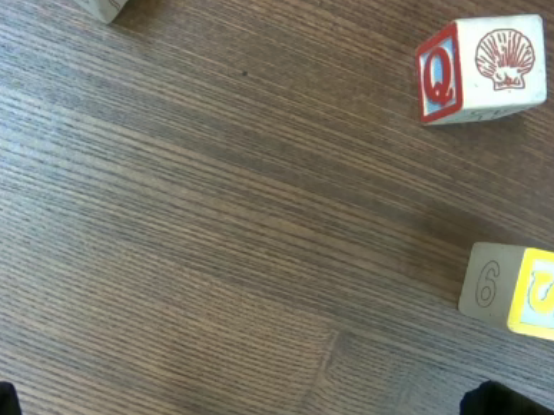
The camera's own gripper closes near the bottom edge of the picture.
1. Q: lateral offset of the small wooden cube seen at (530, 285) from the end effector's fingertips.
Right: 3.8 inches
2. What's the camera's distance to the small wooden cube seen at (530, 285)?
~6.2 inches
